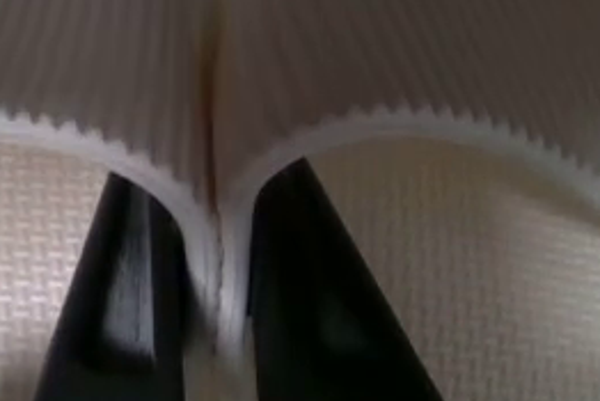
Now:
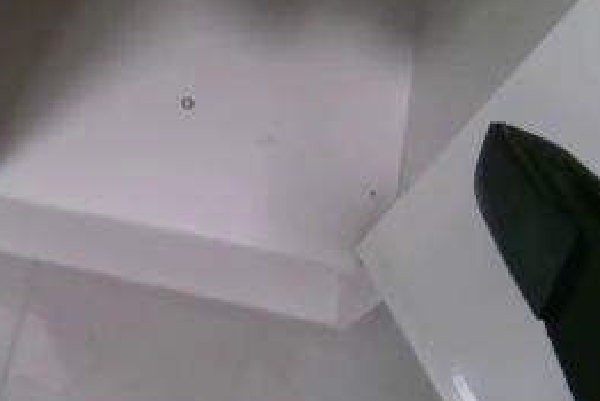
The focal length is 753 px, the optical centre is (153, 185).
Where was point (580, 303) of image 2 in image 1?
on the gripper
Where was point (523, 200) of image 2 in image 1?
on the gripper
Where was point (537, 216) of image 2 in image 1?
on the gripper
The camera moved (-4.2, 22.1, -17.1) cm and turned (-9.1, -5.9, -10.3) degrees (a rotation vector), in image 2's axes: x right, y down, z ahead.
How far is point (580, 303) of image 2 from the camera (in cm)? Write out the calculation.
Same point in image 1: it moves with the camera, so can't triangulate
Estimated depth ≈ 9.9 cm
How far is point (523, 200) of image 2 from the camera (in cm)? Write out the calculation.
Same point in image 1: it moves with the camera, so can't triangulate
Estimated depth ≈ 11.1 cm
